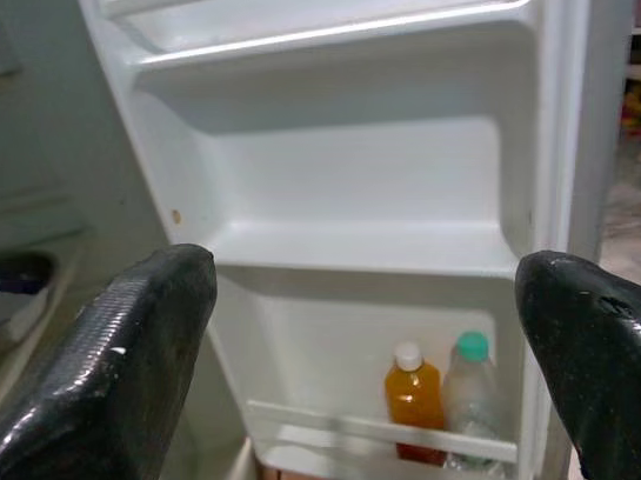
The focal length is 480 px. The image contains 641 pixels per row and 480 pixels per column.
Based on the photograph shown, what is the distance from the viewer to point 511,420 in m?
0.53

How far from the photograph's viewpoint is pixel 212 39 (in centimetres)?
42.1

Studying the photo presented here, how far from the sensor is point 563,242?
370 millimetres

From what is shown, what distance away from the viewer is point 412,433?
1.808 feet

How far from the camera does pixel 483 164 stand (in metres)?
0.42

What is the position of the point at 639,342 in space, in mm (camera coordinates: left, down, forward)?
(-44, 14, 65)

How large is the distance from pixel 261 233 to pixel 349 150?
0.451 feet

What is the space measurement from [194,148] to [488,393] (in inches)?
15.91

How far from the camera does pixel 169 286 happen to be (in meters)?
0.08

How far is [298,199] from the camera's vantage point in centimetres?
50.2

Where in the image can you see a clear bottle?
(467, 398)

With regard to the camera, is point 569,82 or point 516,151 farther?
point 516,151

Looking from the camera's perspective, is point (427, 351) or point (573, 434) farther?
point (427, 351)

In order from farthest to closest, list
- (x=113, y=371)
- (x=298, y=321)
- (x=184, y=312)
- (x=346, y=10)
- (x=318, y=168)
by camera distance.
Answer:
(x=298, y=321)
(x=318, y=168)
(x=346, y=10)
(x=184, y=312)
(x=113, y=371)

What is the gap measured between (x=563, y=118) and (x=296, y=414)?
492mm

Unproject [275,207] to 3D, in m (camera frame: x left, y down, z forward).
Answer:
(0.048, -0.034, 0.516)

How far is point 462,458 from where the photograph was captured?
0.54 meters
